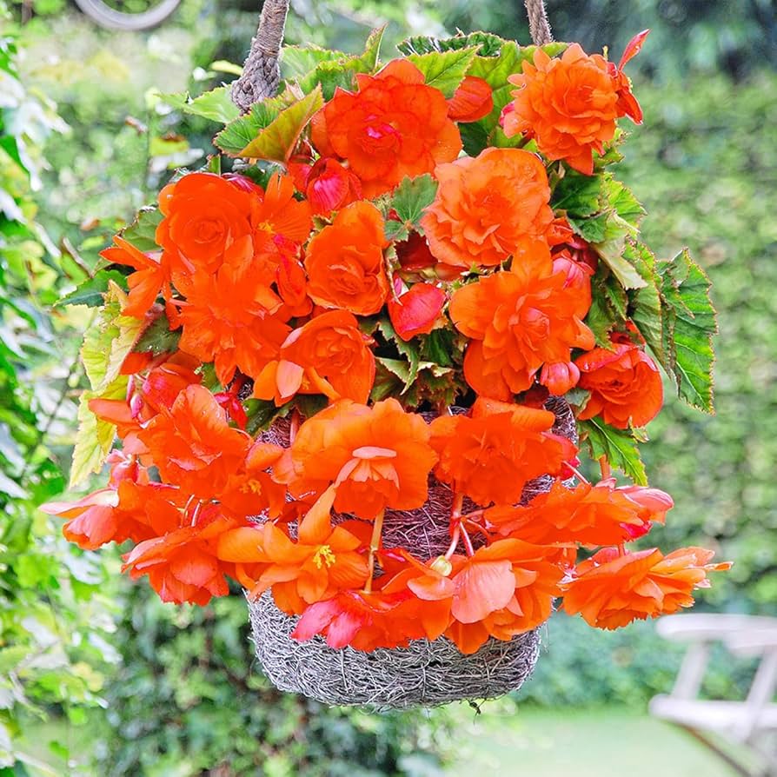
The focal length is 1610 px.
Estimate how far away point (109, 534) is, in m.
1.005
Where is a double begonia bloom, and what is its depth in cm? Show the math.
Position in the image: (486, 593)
Opposite edges: (385, 591), (561, 577)
Span in pixels = sqrt((561 - 385)^2 + (591 - 577)^2) = 177 px
True span ≈ 9.9 cm
Distance from the camera = focal length * true span / span in pixels = 1610 * 9.9 / 177 = 90.1 cm
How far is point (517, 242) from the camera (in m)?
0.945
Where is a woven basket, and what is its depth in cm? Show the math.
Position in the image: (413, 660)
Opposite edges: (293, 692), (574, 439)
Span in pixels = sqrt((574 - 293)^2 + (692 - 439)^2) = 378 px
True span ≈ 24.1 cm
Distance from the camera = focal length * true span / span in pixels = 1610 * 24.1 / 378 = 102.6 cm
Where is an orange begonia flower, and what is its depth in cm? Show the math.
Position in the image: (583, 514)
Opposite edges: (488, 523), (672, 506)
Span in pixels = sqrt((672 - 488)^2 + (523 - 506)^2) = 185 px
True span ≈ 10.8 cm
Distance from the camera = focal length * true span / span in pixels = 1610 * 10.8 / 185 = 94.0 cm
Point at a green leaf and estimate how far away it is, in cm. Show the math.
Position in the image: (687, 328)
Opposite edges: (680, 252), (700, 408)
Span in pixels = sqrt((700 - 680)^2 + (408 - 252)^2) = 157 px
True span ≈ 10.2 cm
Distance from the camera = focal length * true span / span in pixels = 1610 * 10.2 / 157 = 104.6 cm
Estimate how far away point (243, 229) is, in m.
0.960
